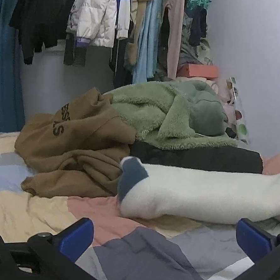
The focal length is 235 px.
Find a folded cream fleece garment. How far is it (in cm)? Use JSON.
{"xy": [213, 194], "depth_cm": 56.8}
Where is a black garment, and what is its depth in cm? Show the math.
Pixel: (198, 157)
Edges: (130, 153), (262, 160)
Apparent size = sqrt((262 - 130)^2 + (160 - 153)^2) = 132 px
Actual size ≈ 44.8 cm
Depth = focal length * actual size / apparent size = 235 * 44.8 / 132 = 79.8 cm
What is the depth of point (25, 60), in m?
1.319
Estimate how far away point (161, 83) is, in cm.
95.1
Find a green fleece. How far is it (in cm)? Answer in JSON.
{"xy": [172, 116], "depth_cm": 85.8}
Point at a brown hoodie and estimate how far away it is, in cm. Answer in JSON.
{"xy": [71, 154], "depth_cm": 67.6}
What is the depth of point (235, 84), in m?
2.280
